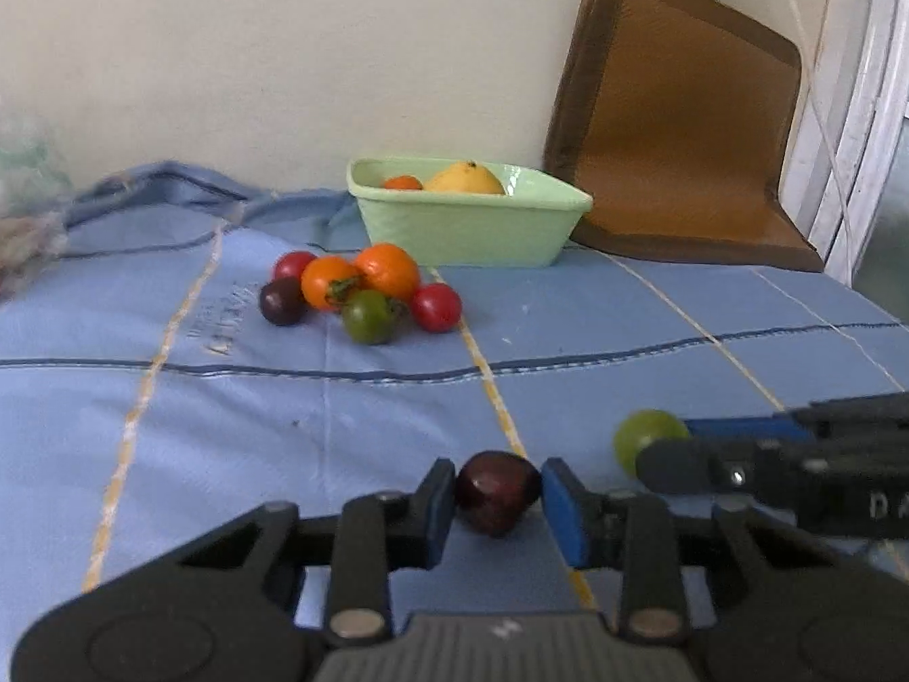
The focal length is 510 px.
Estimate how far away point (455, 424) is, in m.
0.200
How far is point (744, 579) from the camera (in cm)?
6.9
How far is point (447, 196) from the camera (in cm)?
29.8
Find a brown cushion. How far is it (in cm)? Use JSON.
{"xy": [683, 127], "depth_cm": 49.9}
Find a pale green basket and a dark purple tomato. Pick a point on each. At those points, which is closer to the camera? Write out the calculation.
Pale green basket: at (467, 228), depth ≈ 32.2 cm
Dark purple tomato: at (497, 493), depth ≈ 14.2 cm
Compare the depths: 14.2 < 32.2
Closer: dark purple tomato
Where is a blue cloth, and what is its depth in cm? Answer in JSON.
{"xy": [223, 418], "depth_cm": 17.8}
